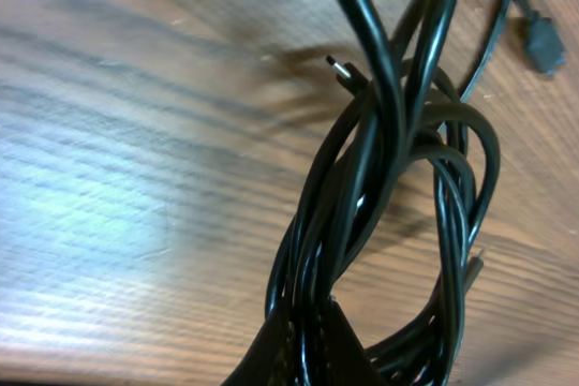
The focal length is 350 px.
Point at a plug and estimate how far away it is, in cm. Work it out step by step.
Position in the image: (544, 48)
Edges: (524, 52), (557, 35)
Size in the image = √((557 − 524)² + (52 − 35)²) = 37 px
Physical size ≈ 1.8 cm
Depth = focal length × physical size ÷ size in the image = 350 × 1.8 ÷ 37 = 17.0 cm
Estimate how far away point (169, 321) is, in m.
0.19
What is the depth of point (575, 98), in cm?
18.8
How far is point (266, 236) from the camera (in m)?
0.18
